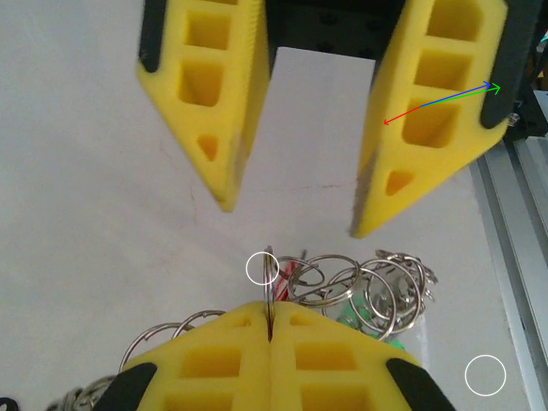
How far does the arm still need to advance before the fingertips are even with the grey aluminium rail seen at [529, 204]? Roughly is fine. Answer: Close to 8 inches.
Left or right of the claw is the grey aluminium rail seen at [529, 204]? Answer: Going by the photo, right.
